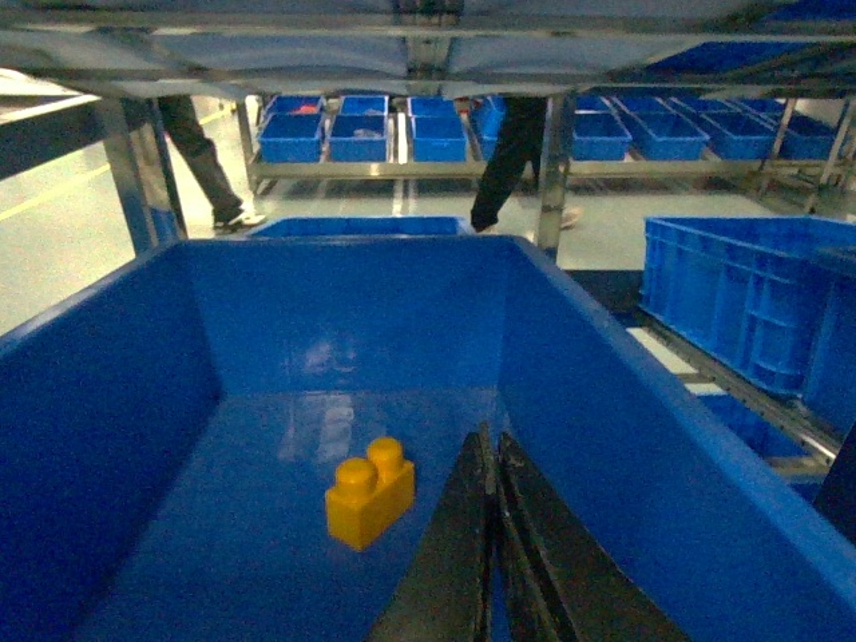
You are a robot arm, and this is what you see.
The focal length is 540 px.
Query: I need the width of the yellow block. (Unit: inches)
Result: 2.9 inches
